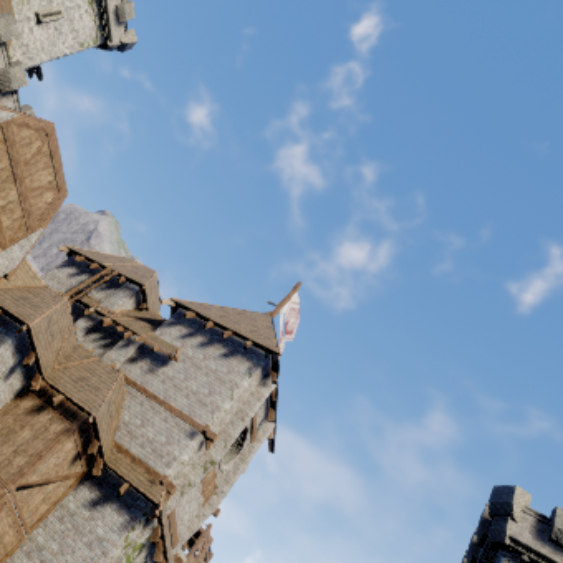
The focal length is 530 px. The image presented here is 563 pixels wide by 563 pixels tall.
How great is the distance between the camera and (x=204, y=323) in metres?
29.3

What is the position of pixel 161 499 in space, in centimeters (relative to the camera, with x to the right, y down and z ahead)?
(-478, 818, 2156)

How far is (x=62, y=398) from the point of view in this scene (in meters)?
21.0

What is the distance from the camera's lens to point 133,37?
1696 inches

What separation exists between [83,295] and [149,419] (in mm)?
8733

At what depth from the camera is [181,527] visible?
25309mm

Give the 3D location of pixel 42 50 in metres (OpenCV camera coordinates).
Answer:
(-18.42, -17.70, 36.49)

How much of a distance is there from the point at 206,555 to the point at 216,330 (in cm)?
4508

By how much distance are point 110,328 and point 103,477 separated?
8.39 meters

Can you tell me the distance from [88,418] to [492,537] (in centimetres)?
2243

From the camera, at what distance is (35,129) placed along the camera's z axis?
54.9 ft

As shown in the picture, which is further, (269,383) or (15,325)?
(269,383)

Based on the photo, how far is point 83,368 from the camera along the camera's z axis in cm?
2366

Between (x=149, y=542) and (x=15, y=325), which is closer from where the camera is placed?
(x=15, y=325)

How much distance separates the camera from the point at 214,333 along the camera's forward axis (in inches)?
1136

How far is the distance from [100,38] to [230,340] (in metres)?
29.4

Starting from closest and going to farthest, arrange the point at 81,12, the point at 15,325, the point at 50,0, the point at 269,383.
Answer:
the point at 15,325 → the point at 269,383 → the point at 50,0 → the point at 81,12

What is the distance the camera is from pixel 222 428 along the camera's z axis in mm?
25930

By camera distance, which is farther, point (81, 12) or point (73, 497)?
point (81, 12)

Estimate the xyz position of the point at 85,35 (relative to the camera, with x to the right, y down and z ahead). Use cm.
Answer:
(-1619, -2025, 3942)

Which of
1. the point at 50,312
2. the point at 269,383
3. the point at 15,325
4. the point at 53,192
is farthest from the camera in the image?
the point at 269,383

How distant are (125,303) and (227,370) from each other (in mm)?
7604

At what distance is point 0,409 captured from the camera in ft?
67.6
